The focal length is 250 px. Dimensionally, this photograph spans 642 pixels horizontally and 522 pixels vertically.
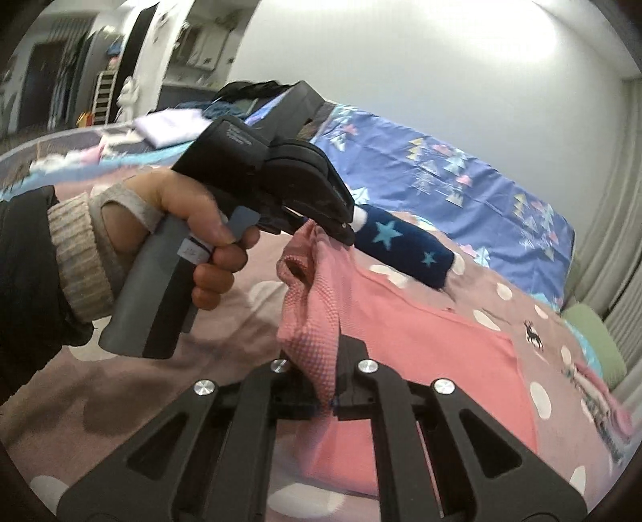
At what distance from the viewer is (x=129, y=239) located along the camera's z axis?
0.11m

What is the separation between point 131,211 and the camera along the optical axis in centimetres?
9.9

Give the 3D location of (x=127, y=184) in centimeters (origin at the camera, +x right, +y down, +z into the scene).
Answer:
(-10.4, -3.7, 10.0)

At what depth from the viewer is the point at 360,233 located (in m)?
0.47

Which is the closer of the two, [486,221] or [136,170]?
[136,170]

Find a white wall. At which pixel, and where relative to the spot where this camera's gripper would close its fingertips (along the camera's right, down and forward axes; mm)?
(421,64), offset (578, -1101, 877)

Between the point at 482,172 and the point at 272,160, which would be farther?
the point at 482,172

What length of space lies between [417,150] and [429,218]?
329mm

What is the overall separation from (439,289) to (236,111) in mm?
1179

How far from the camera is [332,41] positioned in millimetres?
1131

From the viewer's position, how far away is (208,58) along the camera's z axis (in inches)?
98.94

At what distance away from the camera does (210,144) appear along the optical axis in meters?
0.10

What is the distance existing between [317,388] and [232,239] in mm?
84

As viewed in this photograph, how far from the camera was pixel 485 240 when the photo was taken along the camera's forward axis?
931mm

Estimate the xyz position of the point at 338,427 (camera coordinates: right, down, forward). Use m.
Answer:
(0.014, 0.132, 0.153)

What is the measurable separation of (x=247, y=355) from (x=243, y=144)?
16.1 centimetres

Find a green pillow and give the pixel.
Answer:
[598,341]

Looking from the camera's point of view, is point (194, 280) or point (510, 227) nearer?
point (194, 280)

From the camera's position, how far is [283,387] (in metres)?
0.08
